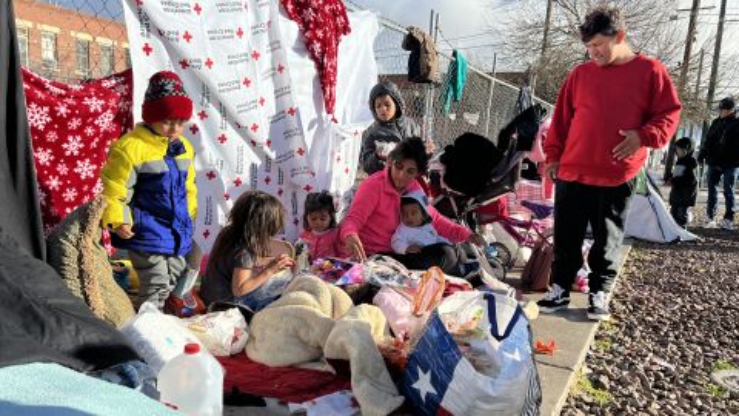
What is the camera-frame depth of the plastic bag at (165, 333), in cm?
262.9
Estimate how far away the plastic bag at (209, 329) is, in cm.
316.6
